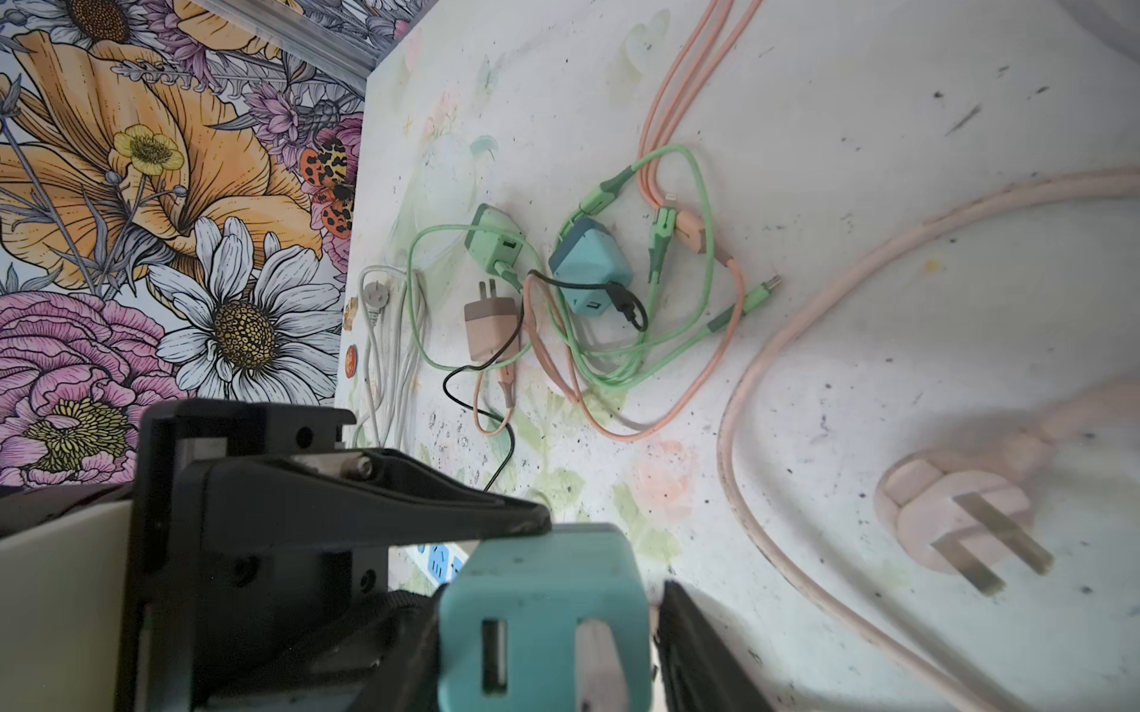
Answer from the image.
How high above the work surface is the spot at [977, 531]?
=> 0.03 m
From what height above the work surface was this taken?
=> 0.21 m
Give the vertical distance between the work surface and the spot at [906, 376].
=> 0.00 m
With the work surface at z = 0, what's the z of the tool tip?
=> 0.14 m
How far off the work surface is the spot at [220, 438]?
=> 0.20 m
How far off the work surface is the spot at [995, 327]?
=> 0.00 m
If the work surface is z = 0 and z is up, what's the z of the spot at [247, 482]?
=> 0.19 m
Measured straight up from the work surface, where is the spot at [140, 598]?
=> 0.21 m
